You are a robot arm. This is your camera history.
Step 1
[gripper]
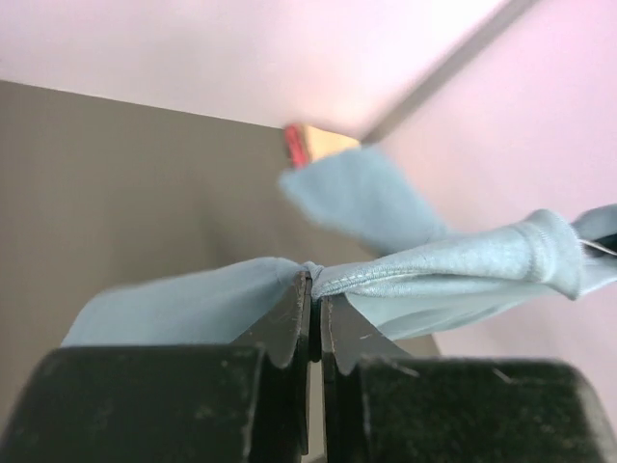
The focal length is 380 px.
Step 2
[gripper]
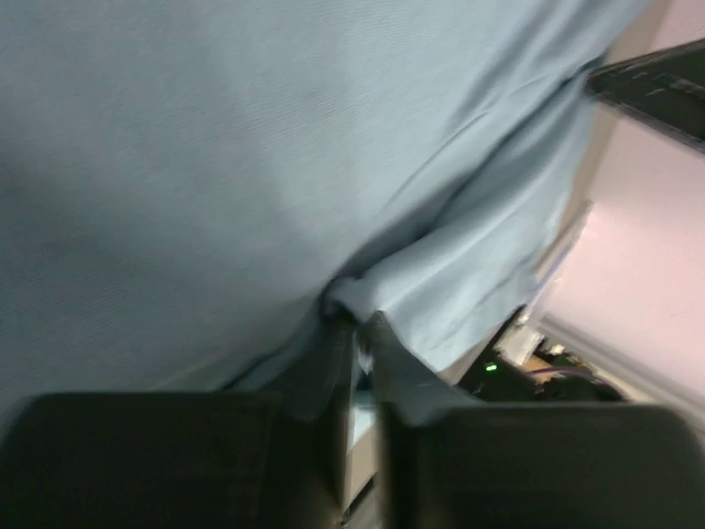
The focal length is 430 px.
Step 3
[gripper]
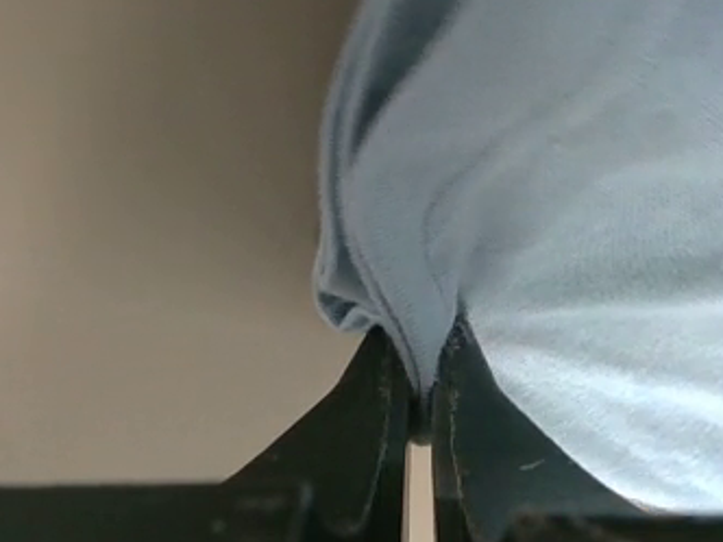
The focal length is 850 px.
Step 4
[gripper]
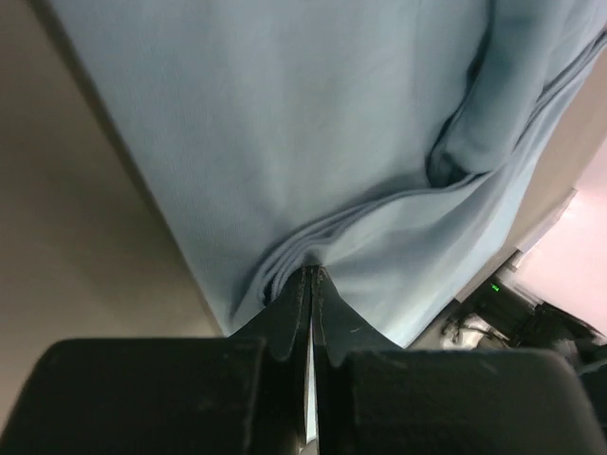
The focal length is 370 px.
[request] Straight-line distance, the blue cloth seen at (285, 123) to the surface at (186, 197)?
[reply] 3.2 cm
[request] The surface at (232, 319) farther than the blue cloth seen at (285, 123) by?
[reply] 3.8 cm
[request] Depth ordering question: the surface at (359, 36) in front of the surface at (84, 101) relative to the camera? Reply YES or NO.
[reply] NO
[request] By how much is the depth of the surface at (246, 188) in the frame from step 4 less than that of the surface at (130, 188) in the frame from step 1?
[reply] 54.1 cm
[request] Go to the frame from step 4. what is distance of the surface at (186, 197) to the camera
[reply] 9.1 cm
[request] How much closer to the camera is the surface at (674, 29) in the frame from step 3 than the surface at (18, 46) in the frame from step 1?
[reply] 45.9 cm
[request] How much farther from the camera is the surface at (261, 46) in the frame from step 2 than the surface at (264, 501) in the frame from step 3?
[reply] 4.2 cm
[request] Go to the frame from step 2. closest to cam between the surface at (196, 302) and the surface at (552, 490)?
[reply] the surface at (552, 490)
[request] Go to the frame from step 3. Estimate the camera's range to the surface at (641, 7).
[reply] 10.4 cm
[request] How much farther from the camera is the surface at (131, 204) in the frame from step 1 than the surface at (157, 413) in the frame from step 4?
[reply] 60.1 cm
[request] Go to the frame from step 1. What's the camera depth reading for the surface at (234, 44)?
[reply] 68.7 cm
